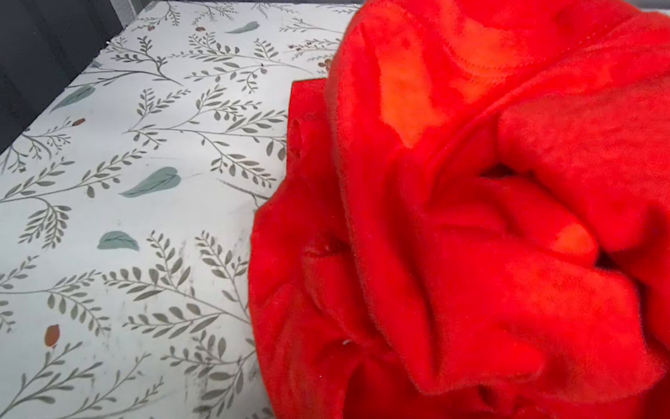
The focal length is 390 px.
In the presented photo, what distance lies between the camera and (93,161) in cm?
24.4

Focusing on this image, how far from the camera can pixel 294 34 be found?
1.061 ft

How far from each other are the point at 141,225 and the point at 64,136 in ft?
0.343

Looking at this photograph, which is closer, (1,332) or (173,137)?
(1,332)

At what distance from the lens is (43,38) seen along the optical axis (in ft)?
1.076

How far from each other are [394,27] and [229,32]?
0.779 feet

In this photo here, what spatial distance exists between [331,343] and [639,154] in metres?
0.093

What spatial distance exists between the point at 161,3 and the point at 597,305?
1.357 ft

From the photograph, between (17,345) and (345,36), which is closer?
(345,36)

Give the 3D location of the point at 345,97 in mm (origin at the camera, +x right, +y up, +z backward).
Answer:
(3, 31, -120)

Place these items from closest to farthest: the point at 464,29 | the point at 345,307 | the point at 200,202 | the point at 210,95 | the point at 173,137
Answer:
the point at 345,307 → the point at 464,29 → the point at 200,202 → the point at 173,137 → the point at 210,95

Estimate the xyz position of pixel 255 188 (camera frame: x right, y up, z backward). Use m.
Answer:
(-0.043, 0.010, -0.218)

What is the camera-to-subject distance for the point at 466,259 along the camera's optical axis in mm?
86

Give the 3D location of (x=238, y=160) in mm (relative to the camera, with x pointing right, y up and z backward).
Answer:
(-56, 26, -234)

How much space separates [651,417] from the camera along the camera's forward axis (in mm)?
109

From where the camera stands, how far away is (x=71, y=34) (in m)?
0.354

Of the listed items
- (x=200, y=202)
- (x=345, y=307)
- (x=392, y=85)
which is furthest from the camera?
(x=200, y=202)

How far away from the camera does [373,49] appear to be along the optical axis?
0.131 meters

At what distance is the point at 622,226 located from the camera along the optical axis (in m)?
0.087

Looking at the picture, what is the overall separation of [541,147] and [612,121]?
0.019m

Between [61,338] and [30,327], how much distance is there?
18 millimetres

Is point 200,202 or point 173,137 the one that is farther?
point 173,137

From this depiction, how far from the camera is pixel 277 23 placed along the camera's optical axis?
1.105 feet
